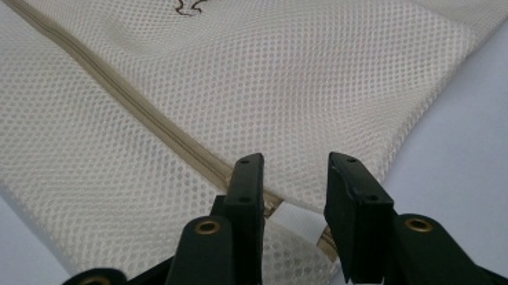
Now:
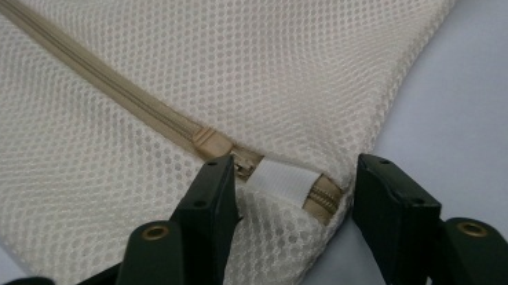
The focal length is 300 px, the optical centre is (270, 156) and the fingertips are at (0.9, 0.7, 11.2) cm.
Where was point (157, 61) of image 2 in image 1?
[198, 109]
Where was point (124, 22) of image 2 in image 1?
[174, 74]
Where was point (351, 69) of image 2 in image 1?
[359, 132]
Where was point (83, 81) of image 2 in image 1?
[135, 120]
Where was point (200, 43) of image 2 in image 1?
[236, 98]
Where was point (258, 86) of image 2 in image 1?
[281, 138]
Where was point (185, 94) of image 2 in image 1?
[220, 140]
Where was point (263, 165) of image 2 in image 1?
[283, 207]
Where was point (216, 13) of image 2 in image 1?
[252, 75]
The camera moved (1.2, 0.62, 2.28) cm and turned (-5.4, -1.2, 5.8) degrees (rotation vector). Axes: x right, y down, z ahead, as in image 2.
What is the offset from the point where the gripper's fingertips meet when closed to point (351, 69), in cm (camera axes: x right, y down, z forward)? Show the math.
Match in image 1: (359, 132)
Lens distortion: small
Without the rotation = (359, 132) rotated by (5.4, 1.2, -5.8) degrees = (363, 94)
Shift in y = 94 - 69 = 25 px
Pixels from centre = 94 - 156 = -62 px
Depth = (focal length * move down - pixels from centre * move ahead) / shift = (300 * 0.62 - (-62) * 2.28) / 25 = (186 - (-141.36)) / 25 = 327.36 / 25 = 13.1 cm
Right of the camera = (x - centre x) * depth / focal length = (351 - 270) * 13.1 / 300 = 3.5 cm
Down from the camera = (y - centre y) * depth / focal length = (69 - 156) * 13.1 / 300 = -3.8 cm
Offset = (right, down, depth) - fingertips = (3.5, -3.8, 13.1) - (0.9, 0.7, 11.2) = (2.6, -4.5, 1.9) cm
Between the fingers? no
